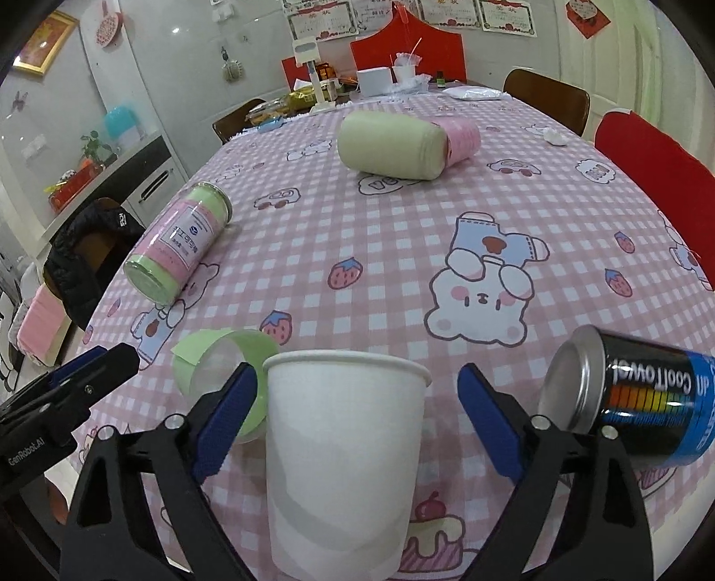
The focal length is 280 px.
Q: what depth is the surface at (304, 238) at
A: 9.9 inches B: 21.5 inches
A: A
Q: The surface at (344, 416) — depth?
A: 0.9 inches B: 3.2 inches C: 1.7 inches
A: B
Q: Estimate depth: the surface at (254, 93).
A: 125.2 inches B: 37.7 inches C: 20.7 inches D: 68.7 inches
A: B
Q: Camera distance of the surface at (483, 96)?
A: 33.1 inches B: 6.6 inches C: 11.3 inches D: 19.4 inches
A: D
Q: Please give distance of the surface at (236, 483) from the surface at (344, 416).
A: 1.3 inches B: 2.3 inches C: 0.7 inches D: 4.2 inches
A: D
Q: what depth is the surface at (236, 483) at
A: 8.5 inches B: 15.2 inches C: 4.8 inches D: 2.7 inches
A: C
